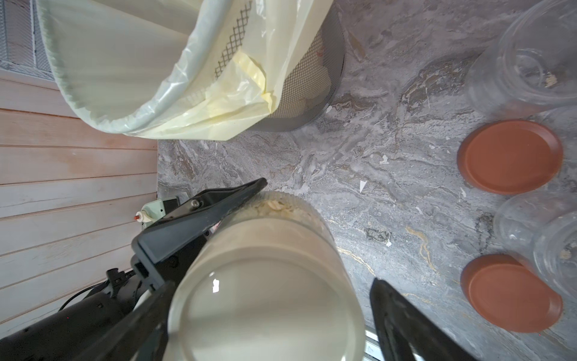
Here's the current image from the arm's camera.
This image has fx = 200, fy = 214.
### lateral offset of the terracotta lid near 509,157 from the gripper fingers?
274mm to the right

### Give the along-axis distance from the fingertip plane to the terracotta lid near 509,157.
163mm

